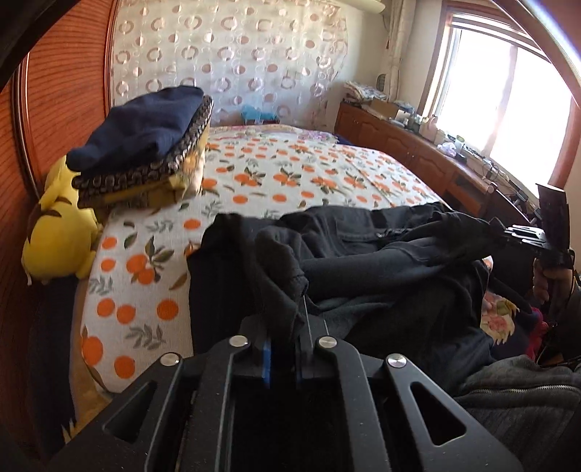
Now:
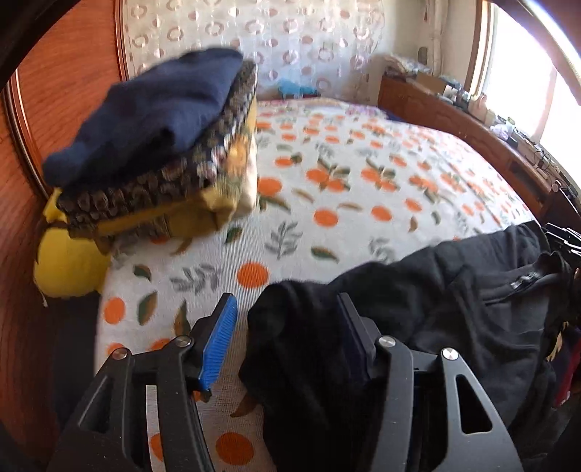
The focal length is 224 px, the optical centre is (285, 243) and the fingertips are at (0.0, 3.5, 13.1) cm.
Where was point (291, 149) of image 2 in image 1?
[228, 162]
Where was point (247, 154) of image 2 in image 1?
[196, 162]
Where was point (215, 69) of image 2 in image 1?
[181, 105]
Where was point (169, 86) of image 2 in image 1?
[153, 116]
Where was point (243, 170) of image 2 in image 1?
[193, 170]
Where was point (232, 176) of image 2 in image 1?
[186, 172]
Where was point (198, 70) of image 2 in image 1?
[171, 105]
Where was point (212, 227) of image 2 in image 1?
[172, 201]
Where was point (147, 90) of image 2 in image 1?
[140, 117]
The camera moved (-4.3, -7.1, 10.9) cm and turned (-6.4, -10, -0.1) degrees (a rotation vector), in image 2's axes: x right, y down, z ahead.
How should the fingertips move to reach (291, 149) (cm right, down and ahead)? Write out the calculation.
In image 1: (228, 162)
Lens distortion: too large to triangulate
Estimated depth ≈ 25.7 cm
Right of the camera ≈ 0.8 cm
Down from the camera ≈ -11.5 cm
Offset = (right, down, depth) - fingertips = (0.8, -11.5, 25.7) - (0.0, 3.5, 13.1) = (0.8, -15.0, 12.6) cm
Between the fingers? no
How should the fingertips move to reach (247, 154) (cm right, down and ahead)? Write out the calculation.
In image 1: (196, 162)
Lens distortion: too large to triangulate
Estimated depth ≈ 17.9 cm
Right of the camera ≈ -3.2 cm
Down from the camera ≈ -7.6 cm
Offset = (right, down, depth) - fingertips = (-3.2, -7.6, 17.9) - (0.0, 3.5, 13.1) = (-3.2, -11.1, 4.8) cm
Between the fingers? no
